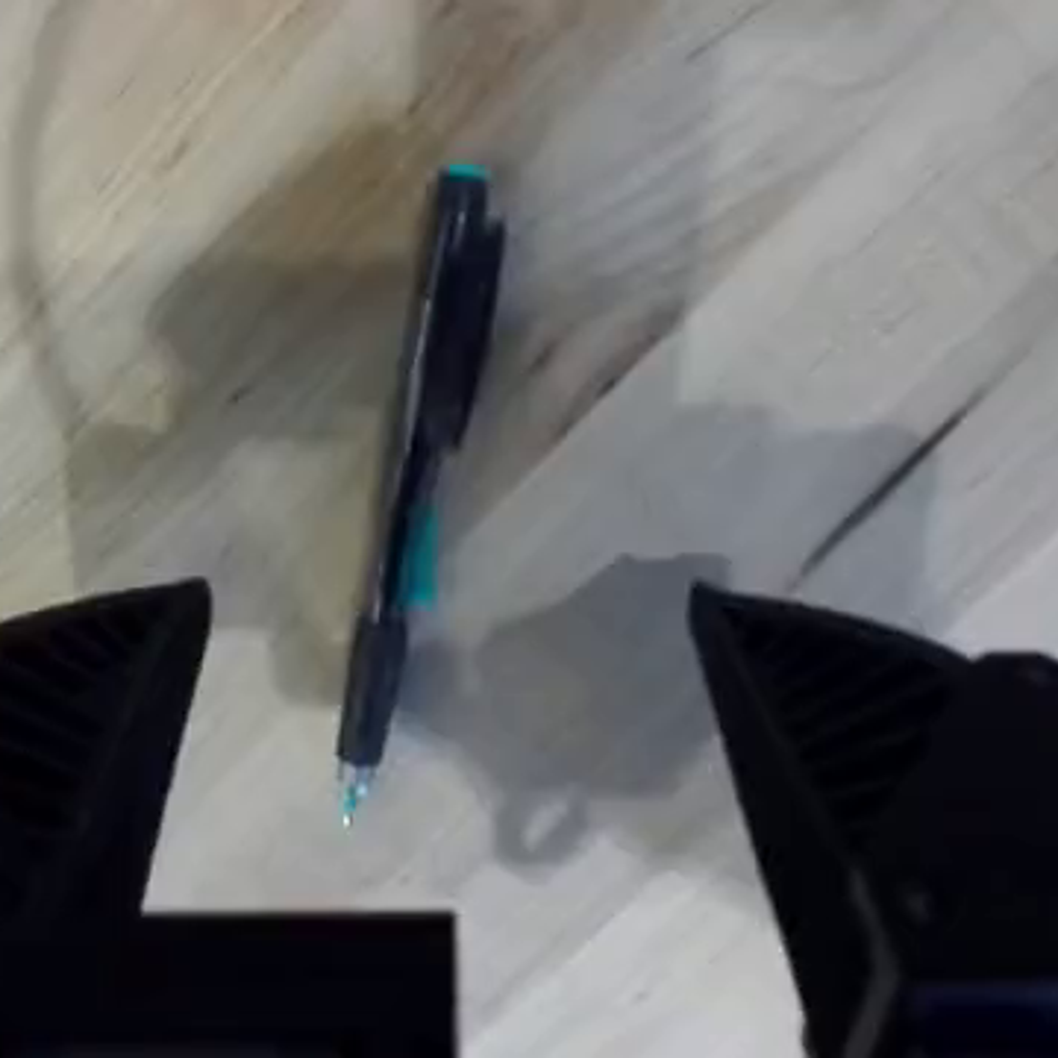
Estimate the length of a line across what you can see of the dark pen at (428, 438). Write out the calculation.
True size ≈ 14.1 cm
Edges: (363, 797), (478, 167)
Apparent size = √((478 − 363)² + (797 − 167)²) = 640 px
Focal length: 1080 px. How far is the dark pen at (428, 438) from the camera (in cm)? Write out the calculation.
Depth = focal length × true size / apparent size = 1080 × 14.1 / 640 = 23.8 cm
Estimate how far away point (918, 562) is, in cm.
23.3
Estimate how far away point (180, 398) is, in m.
0.23
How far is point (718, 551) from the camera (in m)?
0.23
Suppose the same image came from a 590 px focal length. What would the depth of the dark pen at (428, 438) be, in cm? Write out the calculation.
Depth = focal length × true size / apparent size = 590 × 14.1 / 640 = 13.0 cm
